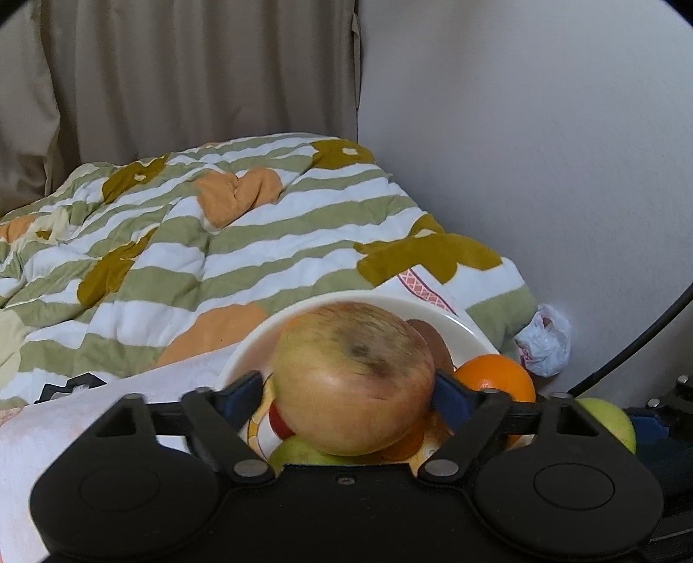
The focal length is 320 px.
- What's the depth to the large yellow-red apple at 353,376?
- roughly 0.109 m
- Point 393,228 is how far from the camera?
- roughly 0.637 m
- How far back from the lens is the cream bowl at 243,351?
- roughly 0.199 m
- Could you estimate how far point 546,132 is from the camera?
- roughly 0.481 m
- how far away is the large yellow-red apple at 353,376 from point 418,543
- roughly 0.070 m
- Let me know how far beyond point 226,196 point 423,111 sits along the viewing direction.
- roughly 0.116 m
